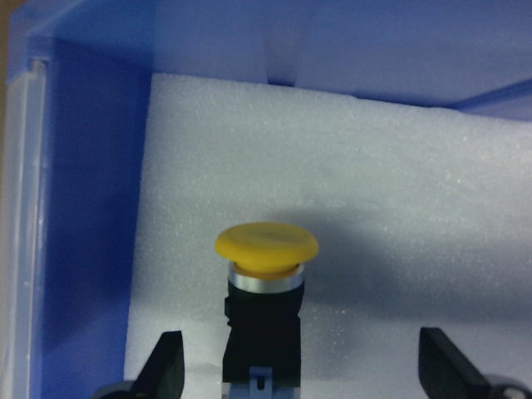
To drag the blue bin at (86, 57) toward the centre of the photo, which way should it be pulled, right or left? right
Compared with the left side of the image, does the right side show more or less of the blue bin at (86, 57)? less
